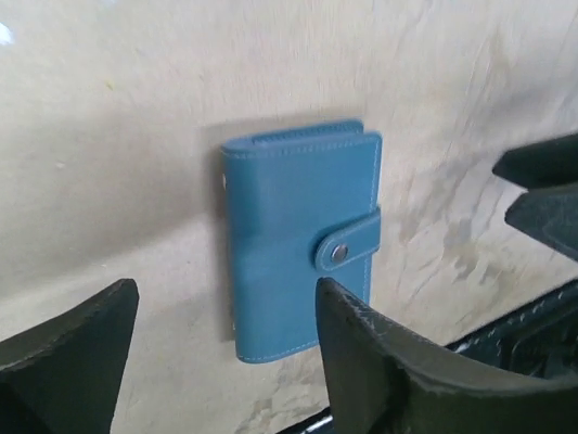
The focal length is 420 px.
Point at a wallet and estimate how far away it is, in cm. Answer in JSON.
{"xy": [302, 184], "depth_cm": 17.9}
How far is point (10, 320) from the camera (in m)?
0.164
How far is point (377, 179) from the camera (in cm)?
19.7
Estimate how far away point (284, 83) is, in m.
0.183
